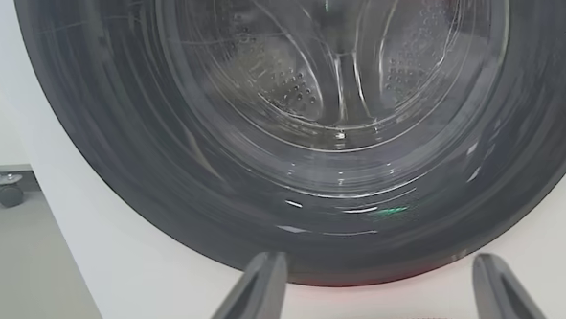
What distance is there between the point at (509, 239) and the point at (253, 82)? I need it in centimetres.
Approximately 31.3 centimetres
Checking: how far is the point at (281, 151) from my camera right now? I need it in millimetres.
Approximately 491 millimetres
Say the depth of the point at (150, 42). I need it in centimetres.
Approximately 42.6 centimetres
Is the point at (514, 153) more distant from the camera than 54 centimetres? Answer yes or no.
No
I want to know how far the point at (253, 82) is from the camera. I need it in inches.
Approximately 18.5 inches
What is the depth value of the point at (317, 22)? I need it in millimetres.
Approximately 444 millimetres
